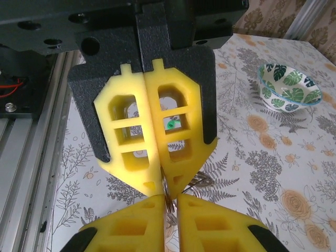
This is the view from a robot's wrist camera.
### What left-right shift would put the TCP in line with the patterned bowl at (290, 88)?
25.6 cm right to line up with the patterned bowl at (290, 88).

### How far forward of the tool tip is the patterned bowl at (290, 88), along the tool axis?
34.8 cm or so.

